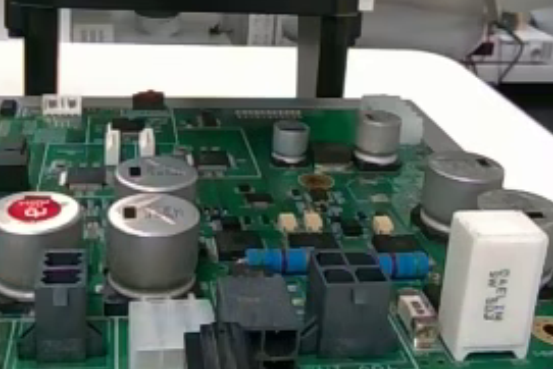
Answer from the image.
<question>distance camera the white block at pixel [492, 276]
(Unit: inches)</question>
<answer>5.6 in</answer>
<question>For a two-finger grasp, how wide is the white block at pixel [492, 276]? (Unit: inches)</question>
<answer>0.7 in</answer>
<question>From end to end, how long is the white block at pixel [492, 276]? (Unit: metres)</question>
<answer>0.026 m</answer>
